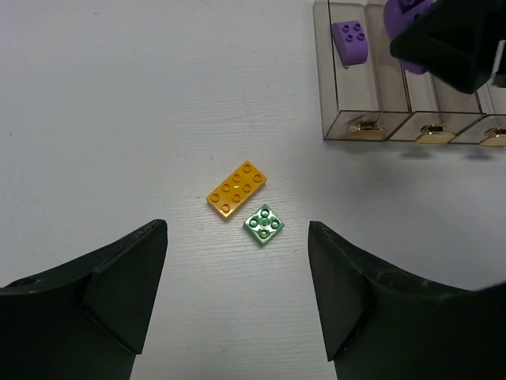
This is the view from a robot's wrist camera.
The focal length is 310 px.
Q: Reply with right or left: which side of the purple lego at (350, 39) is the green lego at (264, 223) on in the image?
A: left
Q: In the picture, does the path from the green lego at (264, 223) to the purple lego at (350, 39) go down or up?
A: up
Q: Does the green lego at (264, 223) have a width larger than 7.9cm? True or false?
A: false
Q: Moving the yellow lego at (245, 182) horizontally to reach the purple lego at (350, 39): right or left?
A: right
